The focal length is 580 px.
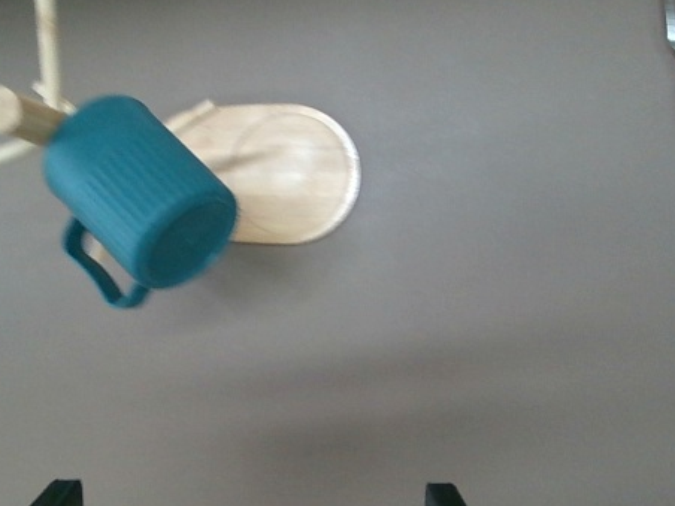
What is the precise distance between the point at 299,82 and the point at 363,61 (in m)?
0.065

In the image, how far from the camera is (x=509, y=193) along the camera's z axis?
22.35 inches

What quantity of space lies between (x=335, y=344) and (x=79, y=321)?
27.1cm

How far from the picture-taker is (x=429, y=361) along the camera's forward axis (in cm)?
57.5

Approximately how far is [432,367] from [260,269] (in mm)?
196

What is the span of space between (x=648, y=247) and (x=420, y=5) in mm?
314

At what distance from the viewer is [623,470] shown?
0.568 metres

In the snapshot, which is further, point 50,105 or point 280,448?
point 280,448

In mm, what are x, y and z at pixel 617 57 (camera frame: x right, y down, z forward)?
(258, -181, 560)

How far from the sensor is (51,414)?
0.594 m

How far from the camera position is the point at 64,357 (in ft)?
1.942

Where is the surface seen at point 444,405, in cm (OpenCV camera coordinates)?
(10.4, 15.1, 57.5)

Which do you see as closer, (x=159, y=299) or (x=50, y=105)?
(x=50, y=105)

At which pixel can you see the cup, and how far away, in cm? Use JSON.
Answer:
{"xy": [139, 209], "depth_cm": 31.2}

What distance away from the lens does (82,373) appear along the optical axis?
59.1cm

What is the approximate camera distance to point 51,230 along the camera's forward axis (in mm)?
590

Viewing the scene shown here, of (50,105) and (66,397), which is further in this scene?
(66,397)

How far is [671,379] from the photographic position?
565mm
